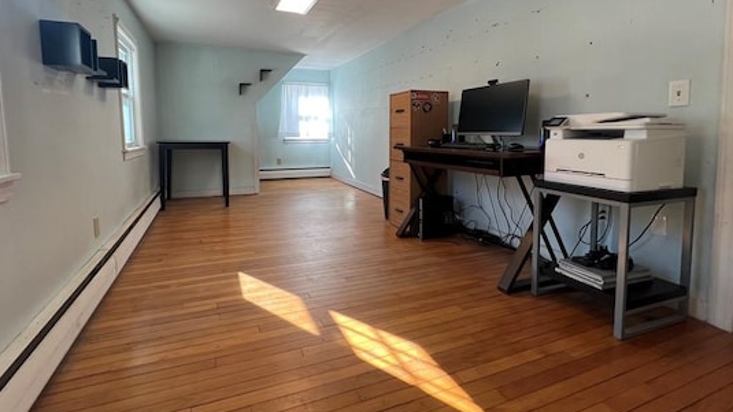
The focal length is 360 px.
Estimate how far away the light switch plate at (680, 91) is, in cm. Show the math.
Edges: (679, 79), (679, 107)
Actual size ≈ 14.0 cm
Size in pixels = 107 − 79 = 28 px
Depth = focal length × actual size / size in pixels = 360 × 14.0 / 28 = 180.0 cm
